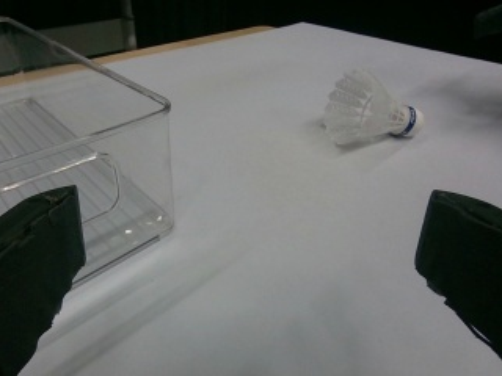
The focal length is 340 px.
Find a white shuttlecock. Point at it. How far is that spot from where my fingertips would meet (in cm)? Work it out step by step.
Where the fingertips would meet: at (247, 210), depth ~ 11.4 cm
White shuttlecock: at (366, 107), depth ~ 26.8 cm
Ahead = object depth - fingertip depth = 26.8 - 11.4 = 15.4 cm
Right of the fingertips ~ 10.7 cm
Down from the fingertips ~ -7.2 cm
Straight-line distance = sqrt(ahead**2 + right**2 + down**2) = sqrt(15.4**2 + 10.7**2 + (-7.2)**2) = 20.1 cm
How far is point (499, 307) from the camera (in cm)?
6.7
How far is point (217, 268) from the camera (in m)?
0.182
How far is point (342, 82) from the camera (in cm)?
28.5
